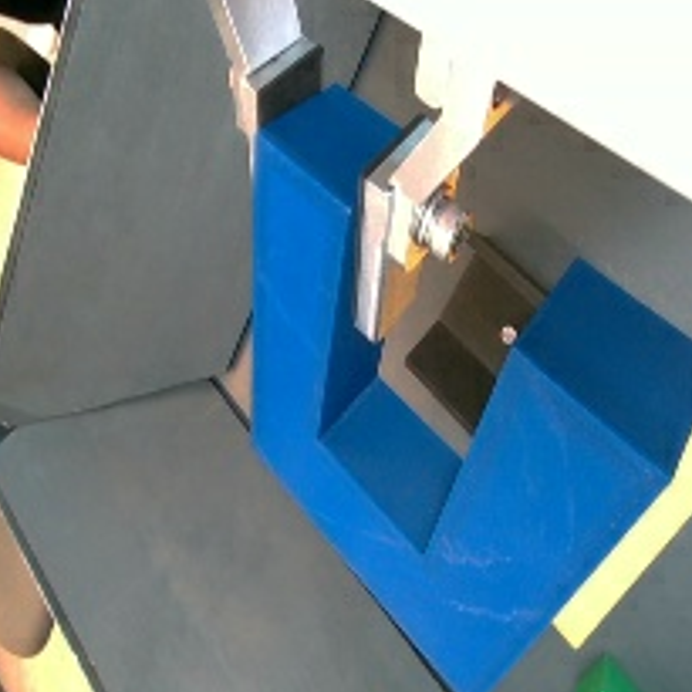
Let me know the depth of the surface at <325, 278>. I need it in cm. 12.8
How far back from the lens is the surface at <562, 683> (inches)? 15.3
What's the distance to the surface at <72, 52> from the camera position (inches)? 15.2
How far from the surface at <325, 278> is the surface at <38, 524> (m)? 0.438
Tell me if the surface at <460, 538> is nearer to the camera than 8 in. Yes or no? Yes.
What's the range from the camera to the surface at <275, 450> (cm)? 17.9
